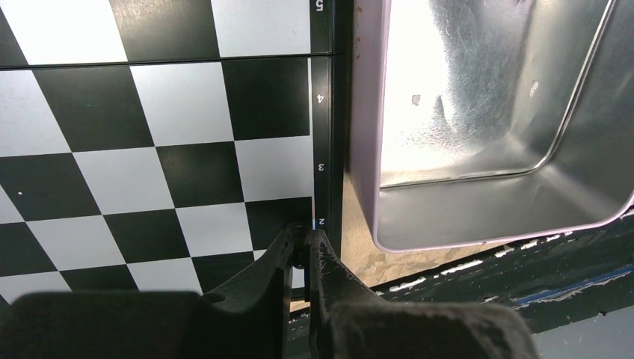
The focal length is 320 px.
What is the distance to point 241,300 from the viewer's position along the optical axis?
0.225ft

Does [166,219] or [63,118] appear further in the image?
[166,219]

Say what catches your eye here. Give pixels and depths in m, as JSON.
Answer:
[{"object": "board", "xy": [149, 149], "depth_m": 0.129}]

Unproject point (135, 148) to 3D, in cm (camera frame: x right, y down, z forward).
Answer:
(-7.5, -1.4, 12.8)

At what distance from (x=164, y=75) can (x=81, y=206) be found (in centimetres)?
7.3

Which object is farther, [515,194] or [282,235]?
[515,194]

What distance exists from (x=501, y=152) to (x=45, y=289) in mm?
247

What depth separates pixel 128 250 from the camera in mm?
155

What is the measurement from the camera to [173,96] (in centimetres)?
12.0

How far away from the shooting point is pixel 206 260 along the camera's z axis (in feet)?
0.55

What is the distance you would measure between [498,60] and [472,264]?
0.14m

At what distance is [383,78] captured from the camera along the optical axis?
92 mm

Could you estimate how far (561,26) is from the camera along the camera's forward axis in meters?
0.14

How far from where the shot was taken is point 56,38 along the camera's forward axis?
104 millimetres

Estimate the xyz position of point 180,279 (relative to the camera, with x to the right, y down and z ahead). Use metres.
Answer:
(-0.075, 0.052, 0.171)

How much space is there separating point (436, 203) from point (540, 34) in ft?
0.29

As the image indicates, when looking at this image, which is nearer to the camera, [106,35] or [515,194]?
[106,35]

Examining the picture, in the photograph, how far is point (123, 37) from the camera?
107 mm
